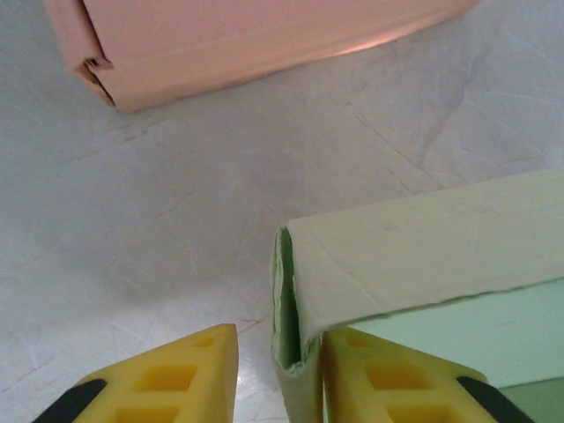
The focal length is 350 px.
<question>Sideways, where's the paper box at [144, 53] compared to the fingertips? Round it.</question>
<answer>Left: 3 cm.</answer>
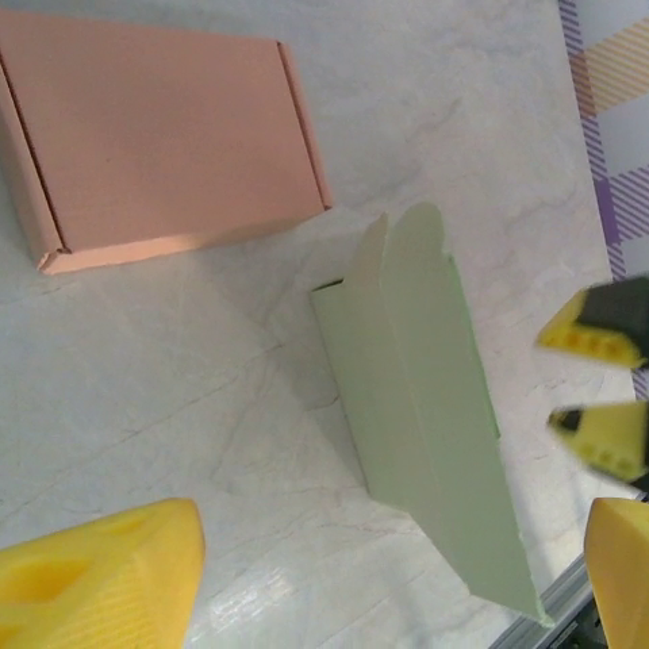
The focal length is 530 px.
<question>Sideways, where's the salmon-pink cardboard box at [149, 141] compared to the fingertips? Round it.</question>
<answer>Left: 11 cm.</answer>
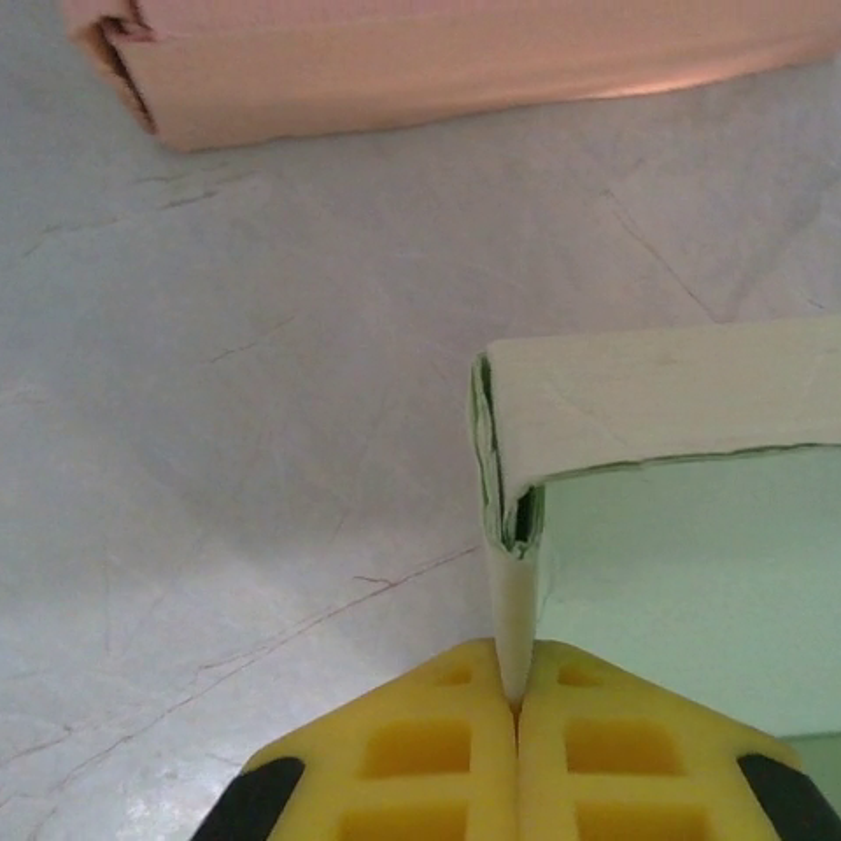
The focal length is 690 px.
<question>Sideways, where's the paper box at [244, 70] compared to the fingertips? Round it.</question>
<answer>Left: 4 cm.</answer>
